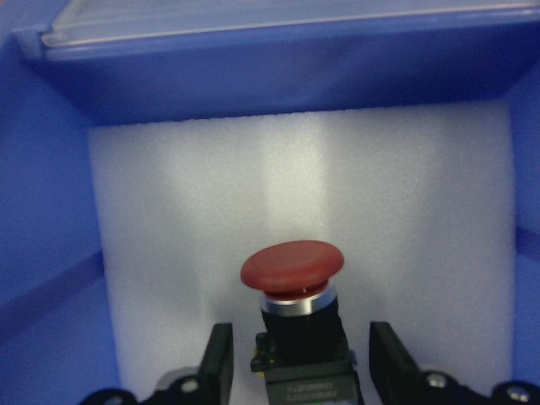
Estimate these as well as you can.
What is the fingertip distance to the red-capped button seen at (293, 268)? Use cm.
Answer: 3.8 cm
